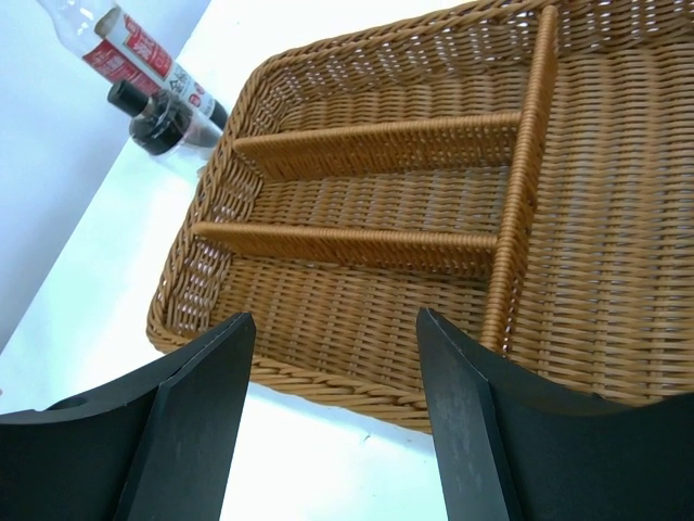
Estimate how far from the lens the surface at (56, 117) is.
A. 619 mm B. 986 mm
A. 619 mm
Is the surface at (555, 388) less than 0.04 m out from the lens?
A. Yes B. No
B. No
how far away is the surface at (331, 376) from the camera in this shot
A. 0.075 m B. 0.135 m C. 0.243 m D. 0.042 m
C. 0.243 m
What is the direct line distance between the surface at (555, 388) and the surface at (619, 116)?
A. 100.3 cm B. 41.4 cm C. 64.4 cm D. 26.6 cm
D. 26.6 cm
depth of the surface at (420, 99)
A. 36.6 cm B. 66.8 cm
A. 36.6 cm
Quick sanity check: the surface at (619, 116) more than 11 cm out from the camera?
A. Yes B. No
A. Yes
